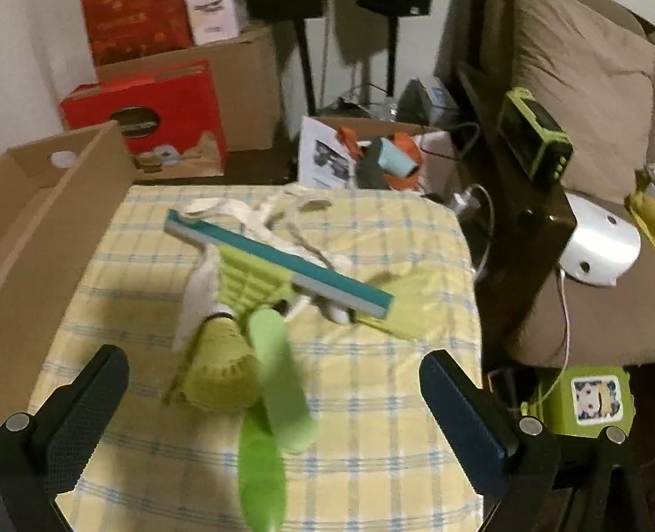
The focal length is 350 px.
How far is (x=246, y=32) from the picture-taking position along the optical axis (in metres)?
0.601

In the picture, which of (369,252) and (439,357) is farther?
(369,252)

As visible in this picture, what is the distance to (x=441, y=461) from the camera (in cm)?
22.0

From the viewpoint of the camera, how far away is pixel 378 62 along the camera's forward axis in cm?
94.4

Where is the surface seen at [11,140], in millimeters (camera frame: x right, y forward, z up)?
(-509, 372, 203)

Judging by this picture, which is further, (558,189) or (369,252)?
(558,189)

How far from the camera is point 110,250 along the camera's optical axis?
13.38 inches

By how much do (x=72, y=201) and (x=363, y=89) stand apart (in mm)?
961

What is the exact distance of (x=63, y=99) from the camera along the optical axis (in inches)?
20.23

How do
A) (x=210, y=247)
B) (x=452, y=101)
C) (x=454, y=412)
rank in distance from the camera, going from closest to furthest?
(x=454, y=412)
(x=210, y=247)
(x=452, y=101)

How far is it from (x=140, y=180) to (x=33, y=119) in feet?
0.964

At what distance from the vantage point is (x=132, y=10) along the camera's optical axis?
0.475 m

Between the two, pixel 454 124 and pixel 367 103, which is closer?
pixel 454 124

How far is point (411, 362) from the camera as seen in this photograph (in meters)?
0.273

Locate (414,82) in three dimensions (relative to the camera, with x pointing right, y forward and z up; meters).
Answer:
(0.292, 0.979, 0.565)

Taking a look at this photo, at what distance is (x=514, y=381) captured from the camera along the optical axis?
0.744 meters

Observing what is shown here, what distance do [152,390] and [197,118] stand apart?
52.8 cm

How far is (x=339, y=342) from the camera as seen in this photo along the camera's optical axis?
0.283 metres

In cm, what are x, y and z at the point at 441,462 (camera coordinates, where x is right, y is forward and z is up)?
(8.8, 22.0, -14.3)

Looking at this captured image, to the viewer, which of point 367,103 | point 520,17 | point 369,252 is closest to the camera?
point 369,252

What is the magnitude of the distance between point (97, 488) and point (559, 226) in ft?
1.895

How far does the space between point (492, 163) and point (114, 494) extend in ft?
2.379

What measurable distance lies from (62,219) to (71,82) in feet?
1.714
